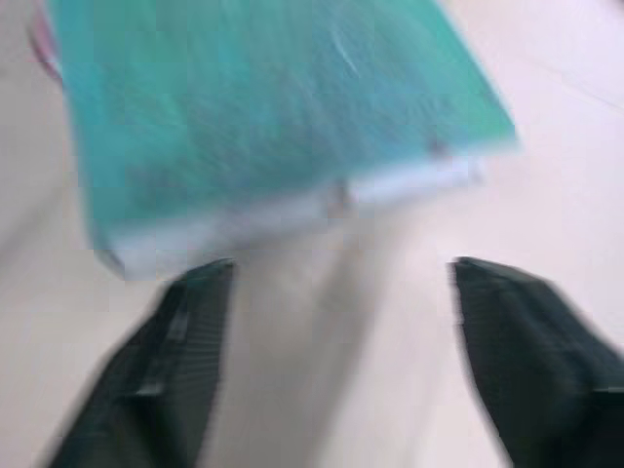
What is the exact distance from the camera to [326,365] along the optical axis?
138 mm

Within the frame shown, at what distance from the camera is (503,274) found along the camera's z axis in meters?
0.08

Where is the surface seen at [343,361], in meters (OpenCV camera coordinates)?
(0.013, 0.046, 0.140)

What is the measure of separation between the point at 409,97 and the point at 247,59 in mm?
68

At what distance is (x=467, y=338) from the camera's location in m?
0.09

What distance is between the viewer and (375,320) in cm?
14.9

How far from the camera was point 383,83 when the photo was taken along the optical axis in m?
0.16

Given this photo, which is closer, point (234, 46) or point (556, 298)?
point (556, 298)

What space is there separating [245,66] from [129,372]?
11.8 cm

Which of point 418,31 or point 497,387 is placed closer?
point 497,387

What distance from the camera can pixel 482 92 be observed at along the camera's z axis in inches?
6.89

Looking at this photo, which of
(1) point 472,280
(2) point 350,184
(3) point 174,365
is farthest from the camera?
(2) point 350,184

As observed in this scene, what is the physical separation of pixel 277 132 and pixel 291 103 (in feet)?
0.05

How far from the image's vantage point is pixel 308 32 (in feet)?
0.53

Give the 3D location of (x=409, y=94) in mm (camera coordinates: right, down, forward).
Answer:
(43, -60, 163)

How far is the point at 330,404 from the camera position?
13.2 cm

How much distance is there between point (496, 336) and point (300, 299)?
80 mm

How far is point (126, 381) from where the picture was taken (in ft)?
0.20

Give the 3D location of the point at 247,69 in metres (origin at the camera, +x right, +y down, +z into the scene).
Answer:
(-0.022, -0.062, 0.143)

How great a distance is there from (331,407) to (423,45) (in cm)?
16.3

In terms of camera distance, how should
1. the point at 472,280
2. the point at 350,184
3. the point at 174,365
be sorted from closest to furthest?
the point at 174,365 < the point at 472,280 < the point at 350,184

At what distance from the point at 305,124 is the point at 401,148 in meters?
0.04

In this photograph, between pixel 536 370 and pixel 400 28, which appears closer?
pixel 536 370
